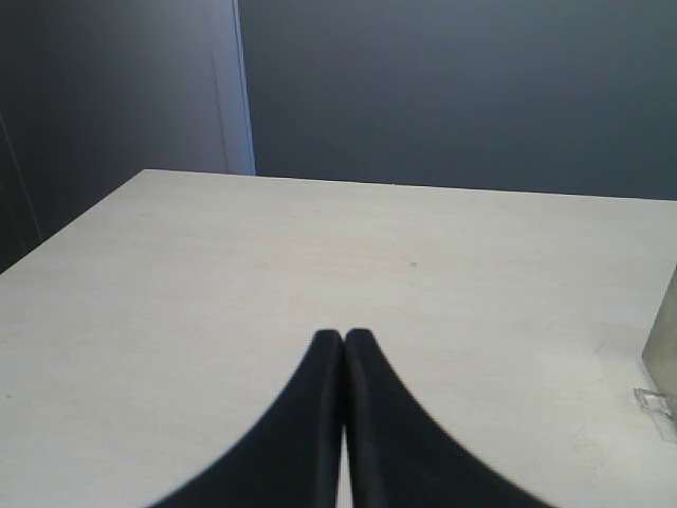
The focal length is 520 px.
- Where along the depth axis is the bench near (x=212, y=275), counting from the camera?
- 52.7 cm.
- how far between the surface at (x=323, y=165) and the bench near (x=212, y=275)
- 56.7 cm.
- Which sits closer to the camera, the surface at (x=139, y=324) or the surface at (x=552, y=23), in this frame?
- The surface at (x=139, y=324).
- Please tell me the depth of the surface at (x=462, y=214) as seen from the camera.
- 63.6 cm.
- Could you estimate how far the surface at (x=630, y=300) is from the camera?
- 48.5 cm.
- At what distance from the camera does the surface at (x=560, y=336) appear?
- 43.9 cm.
